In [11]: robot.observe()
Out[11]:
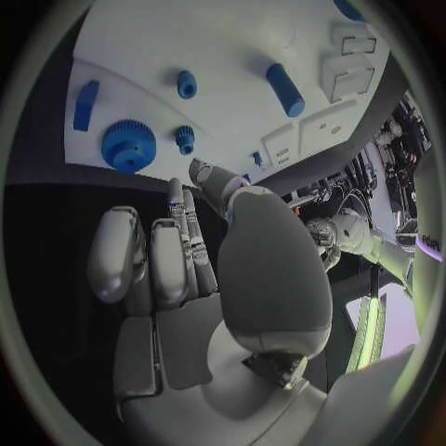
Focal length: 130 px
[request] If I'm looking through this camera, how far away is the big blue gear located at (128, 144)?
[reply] 9.2 cm
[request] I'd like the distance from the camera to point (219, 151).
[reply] 17.5 cm
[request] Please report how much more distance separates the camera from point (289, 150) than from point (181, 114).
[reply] 10.8 cm
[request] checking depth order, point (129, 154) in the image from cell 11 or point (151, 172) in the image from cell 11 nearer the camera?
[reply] point (129, 154) in the image from cell 11
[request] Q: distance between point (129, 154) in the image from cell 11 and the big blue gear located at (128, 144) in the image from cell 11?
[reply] 0.8 cm
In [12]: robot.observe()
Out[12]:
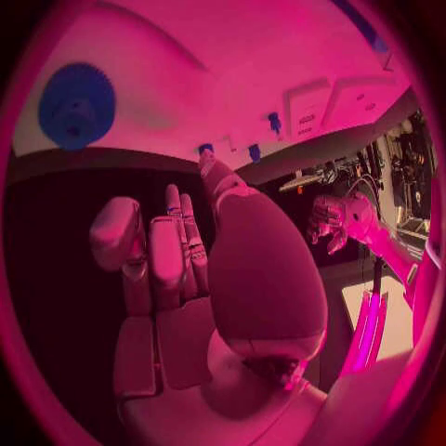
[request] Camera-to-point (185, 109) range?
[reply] 9.5 cm
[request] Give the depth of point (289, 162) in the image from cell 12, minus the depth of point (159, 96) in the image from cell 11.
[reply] 29.3 cm
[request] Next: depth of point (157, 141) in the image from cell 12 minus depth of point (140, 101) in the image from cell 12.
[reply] 5.7 cm
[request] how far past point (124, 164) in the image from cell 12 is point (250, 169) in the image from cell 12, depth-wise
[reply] 21.9 cm
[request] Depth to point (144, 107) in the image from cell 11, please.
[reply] 7.9 cm
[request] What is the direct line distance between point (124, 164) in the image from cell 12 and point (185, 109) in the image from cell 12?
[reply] 11.9 cm
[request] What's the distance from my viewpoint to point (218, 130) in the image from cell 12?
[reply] 14.2 cm
